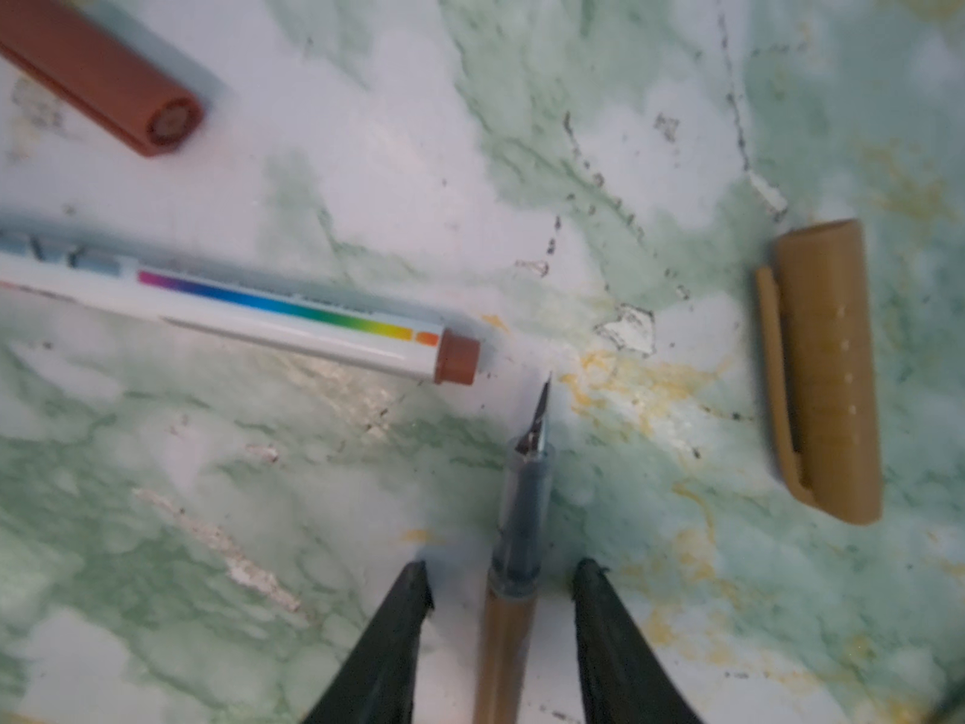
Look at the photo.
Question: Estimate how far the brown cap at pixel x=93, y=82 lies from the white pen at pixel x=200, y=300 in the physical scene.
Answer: 0.036 meters

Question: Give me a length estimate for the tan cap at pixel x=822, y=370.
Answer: 0.056 meters

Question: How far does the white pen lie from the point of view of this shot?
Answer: 0.074 meters

